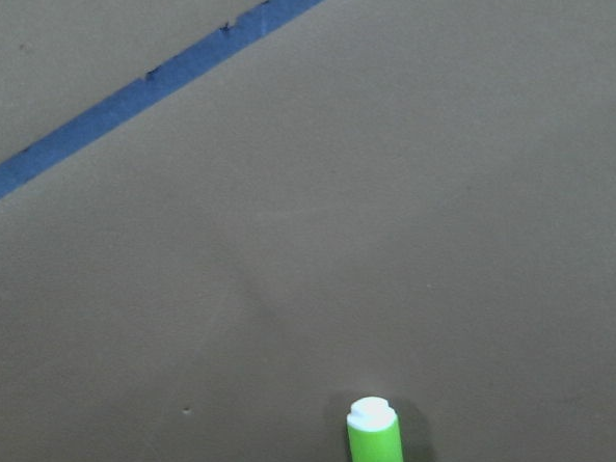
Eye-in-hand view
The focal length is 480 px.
Distance of the surface at 250,318 relative to the surface at 156,245?
(A) 3.9 cm
(B) 2.0 cm
(A)
Quick one: depth of the surface at 90,355?
(A) 8.8 cm
(B) 16.0 cm
(C) 29.0 cm
(B)
Quick one: depth of the surface at 523,289?
(A) 4.7 cm
(B) 8.6 cm
(C) 15.8 cm
(C)
please estimate depth for the surface at 107,368
(A) 60.5 cm
(B) 16.0 cm
(C) 31.1 cm
(D) 117.6 cm
(B)
From this vantage point, how far off is the surface at 267,191?
(A) 15.9 cm
(B) 2.5 cm
(C) 8.6 cm
(D) 4.6 cm
(A)
Estimate depth: the surface at 250,318.
(A) 15.9 cm
(B) 24.6 cm
(A)
Estimate the camera's range to the surface at 156,245.
(A) 9.1 cm
(B) 15.9 cm
(C) 28.0 cm
(D) 49.3 cm
(B)
Next, the distance between the surface at 523,289 and the surface at 90,355.
(A) 21.3 cm
(B) 14.4 cm
(B)
